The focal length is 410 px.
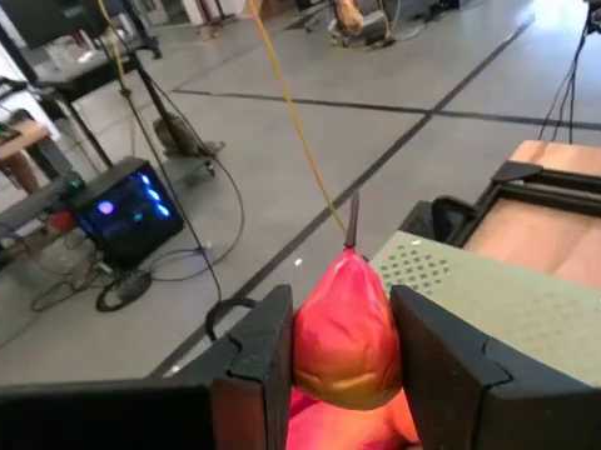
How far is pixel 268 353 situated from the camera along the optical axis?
0.07m

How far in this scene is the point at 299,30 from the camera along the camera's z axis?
17.170 ft

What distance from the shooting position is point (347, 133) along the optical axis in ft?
9.61

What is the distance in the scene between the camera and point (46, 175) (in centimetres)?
239.8

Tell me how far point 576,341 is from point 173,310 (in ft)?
6.52

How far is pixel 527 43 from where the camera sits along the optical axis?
320.5cm

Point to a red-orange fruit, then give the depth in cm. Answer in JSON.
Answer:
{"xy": [343, 336], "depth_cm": 8.9}

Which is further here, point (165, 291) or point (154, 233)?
point (154, 233)

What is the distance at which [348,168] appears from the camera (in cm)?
255.9

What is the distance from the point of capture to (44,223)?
2.60 meters

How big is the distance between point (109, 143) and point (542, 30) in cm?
379.7

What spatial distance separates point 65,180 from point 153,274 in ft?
2.45

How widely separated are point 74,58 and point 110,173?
27.29 inches

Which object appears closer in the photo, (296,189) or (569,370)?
(569,370)

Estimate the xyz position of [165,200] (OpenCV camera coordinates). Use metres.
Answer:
(-0.847, -0.153, 2.564)

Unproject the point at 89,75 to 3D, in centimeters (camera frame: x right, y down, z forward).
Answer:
(-118.4, -83.9, 228.3)

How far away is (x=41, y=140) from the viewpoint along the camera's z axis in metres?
2.30

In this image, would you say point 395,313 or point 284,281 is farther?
point 284,281
